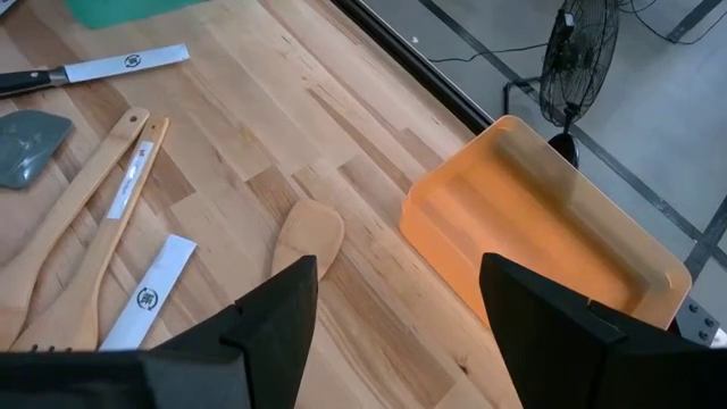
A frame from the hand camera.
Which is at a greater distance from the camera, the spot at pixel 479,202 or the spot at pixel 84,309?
the spot at pixel 479,202
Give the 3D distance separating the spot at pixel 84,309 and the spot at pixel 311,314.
31.1 cm
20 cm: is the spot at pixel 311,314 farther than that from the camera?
no
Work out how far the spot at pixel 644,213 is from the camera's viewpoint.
163.6 cm
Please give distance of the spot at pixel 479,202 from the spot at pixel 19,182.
46.7 cm
